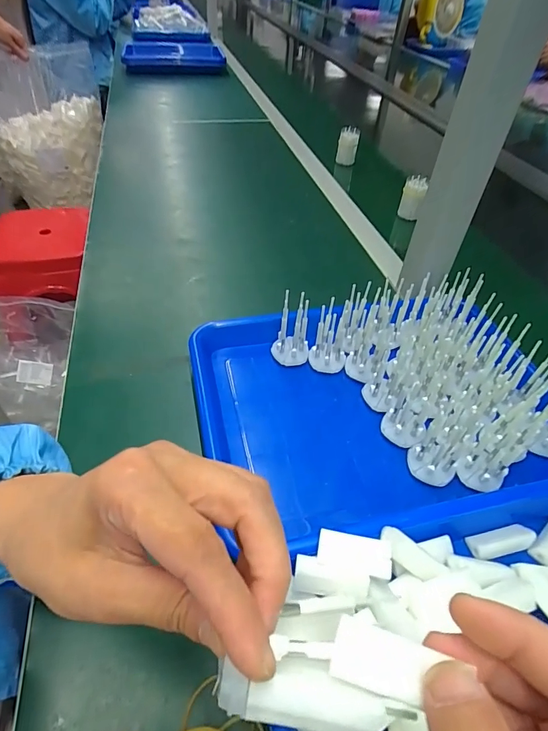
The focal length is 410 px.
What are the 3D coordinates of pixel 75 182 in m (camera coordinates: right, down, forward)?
(-0.749, -0.692, 1.540)

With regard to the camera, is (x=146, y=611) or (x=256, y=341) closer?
(x=146, y=611)

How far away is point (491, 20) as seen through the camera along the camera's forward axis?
13.04 inches

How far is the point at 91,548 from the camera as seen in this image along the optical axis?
15.7 centimetres

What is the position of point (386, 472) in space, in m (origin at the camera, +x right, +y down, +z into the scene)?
(0.095, 0.090, 0.344)

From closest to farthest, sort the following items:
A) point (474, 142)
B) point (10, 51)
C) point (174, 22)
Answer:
point (474, 142), point (10, 51), point (174, 22)

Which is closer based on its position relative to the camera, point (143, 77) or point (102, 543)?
point (102, 543)

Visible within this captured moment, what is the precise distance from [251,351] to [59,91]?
152.3 centimetres

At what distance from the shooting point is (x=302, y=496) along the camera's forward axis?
0.325 metres

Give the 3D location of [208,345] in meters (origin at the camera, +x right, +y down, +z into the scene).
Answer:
(-0.068, -0.020, 0.428)

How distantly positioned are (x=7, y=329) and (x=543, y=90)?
6.002ft

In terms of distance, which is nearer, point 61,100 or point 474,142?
point 474,142

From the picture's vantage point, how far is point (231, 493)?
0.157 meters

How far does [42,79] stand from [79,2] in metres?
0.792

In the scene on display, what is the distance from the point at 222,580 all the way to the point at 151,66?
1.700 meters

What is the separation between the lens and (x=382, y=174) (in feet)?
5.421

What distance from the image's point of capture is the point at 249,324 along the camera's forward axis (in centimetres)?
43.6

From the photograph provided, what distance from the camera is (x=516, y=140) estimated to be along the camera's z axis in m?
1.491

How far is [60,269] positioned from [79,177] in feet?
2.122

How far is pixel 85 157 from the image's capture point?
1487mm

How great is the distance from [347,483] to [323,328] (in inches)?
5.92

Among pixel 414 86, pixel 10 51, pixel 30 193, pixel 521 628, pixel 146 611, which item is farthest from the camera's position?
pixel 414 86

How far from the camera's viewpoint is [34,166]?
1.470 metres
